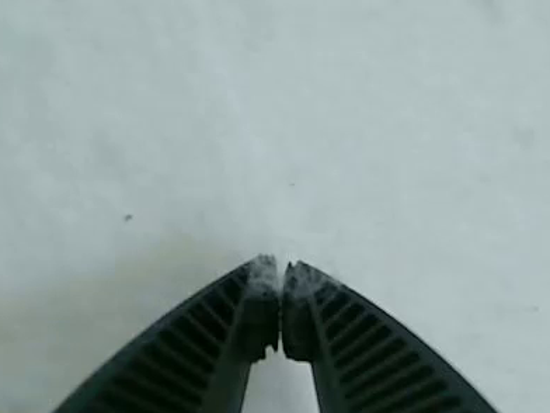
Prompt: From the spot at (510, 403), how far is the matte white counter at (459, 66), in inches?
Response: About 3.5 in, straight-line.

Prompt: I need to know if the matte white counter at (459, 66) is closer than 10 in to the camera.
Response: yes

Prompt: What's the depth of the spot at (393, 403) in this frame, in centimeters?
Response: It's about 9.4 cm away.

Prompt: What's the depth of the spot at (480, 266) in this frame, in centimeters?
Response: About 16.6 cm.

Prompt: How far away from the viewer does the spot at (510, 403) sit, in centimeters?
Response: 16.5 cm.

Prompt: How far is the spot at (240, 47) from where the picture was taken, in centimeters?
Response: It's 16.3 cm away.

